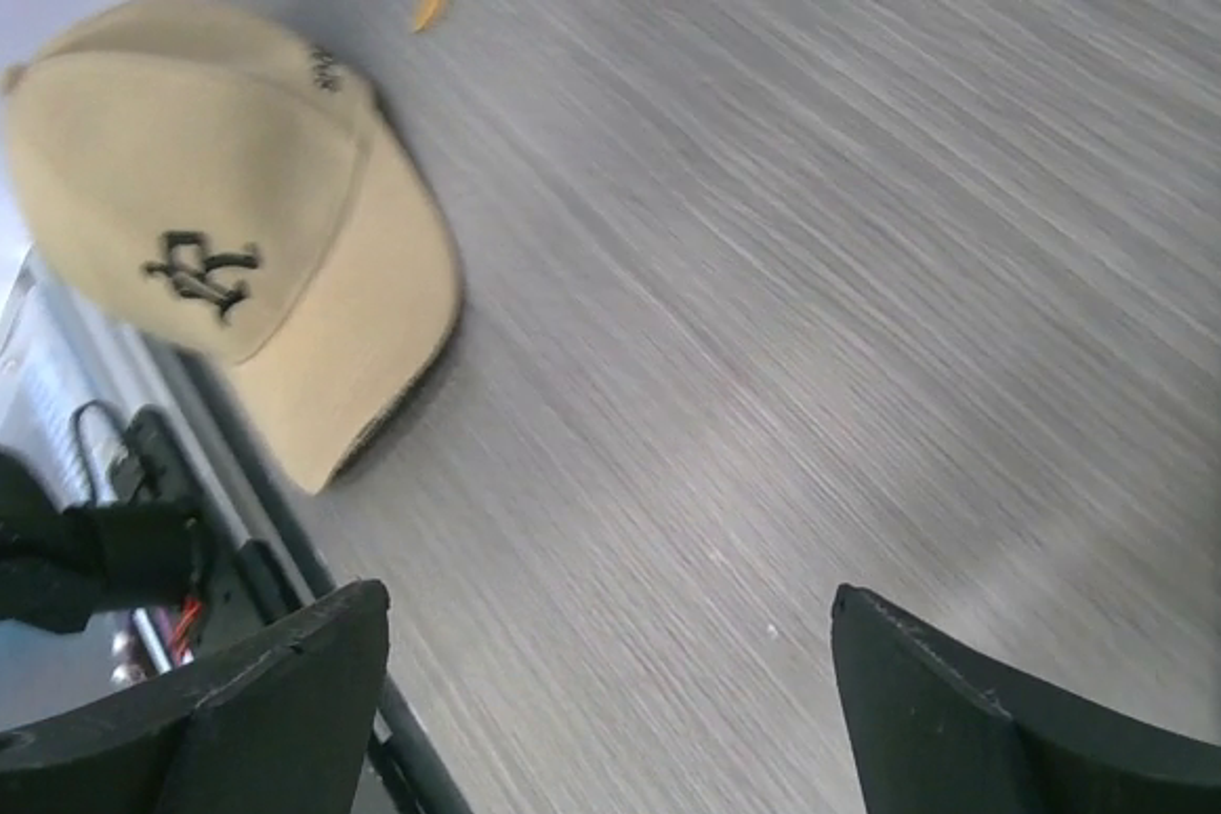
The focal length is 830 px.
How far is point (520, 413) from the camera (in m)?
0.36
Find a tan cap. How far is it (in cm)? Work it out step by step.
Position in the image: (213, 179)
Edges: (56, 40), (426, 364)
Span in the image = √((426 - 56)² + (364 - 40)²) = 492 px
Actual span ≈ 21.6 cm
Distance from the camera = focal length × actual span / span in the image = 830 × 21.6 / 492 = 36.4 cm
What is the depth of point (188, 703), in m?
0.09
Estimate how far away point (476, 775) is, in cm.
37.7
